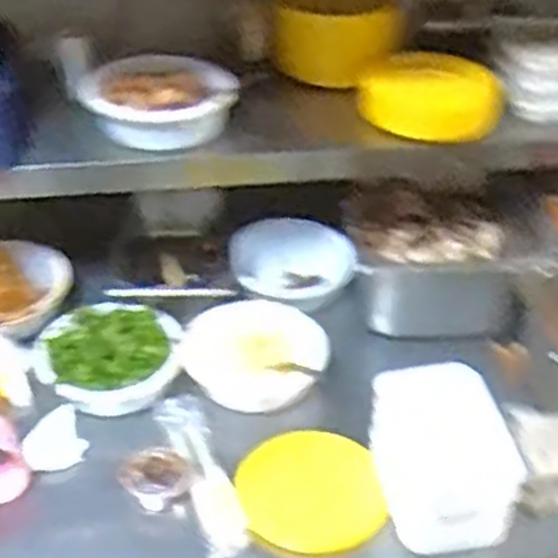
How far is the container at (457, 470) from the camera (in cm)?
93.2
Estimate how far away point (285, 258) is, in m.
1.23
